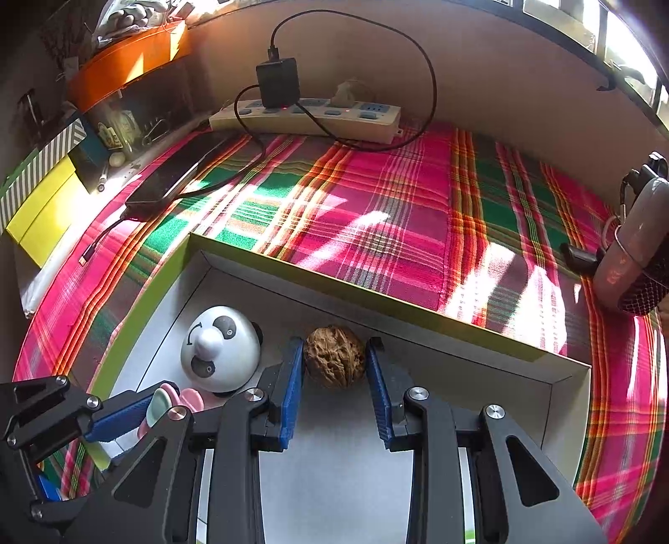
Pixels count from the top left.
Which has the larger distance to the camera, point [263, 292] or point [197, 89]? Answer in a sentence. Point [197, 89] lies farther out.
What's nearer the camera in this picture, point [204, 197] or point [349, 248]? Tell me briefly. Should be point [349, 248].
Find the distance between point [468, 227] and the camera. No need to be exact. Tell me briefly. Around 177mm.
